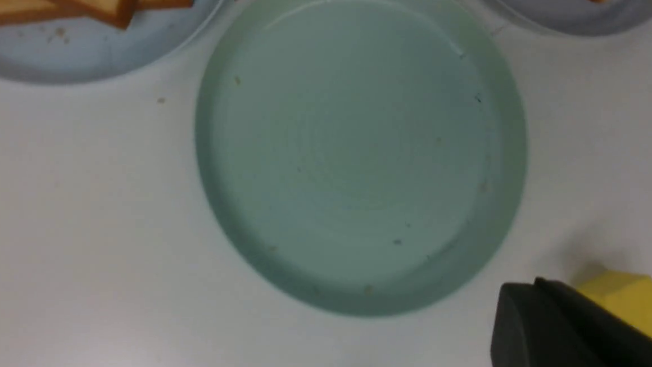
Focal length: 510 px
What distance is the point at column 295, row 348 from the camera at? Round it. Use a full sentence. The distance from the camera to the point at column 295, row 348 comes out to 27 cm.
Determine the distance from the point at column 453, row 160 to the point at column 362, row 317. Round it. Use a full sentence. The real-world distance between the point at column 453, row 160 and the point at column 362, row 317 is approximately 10 cm.
Tell me the distance from the camera to the point at column 362, row 317. Round it. Use a full sentence. Seen from the camera, the point at column 362, row 317 lies at a depth of 27 cm.
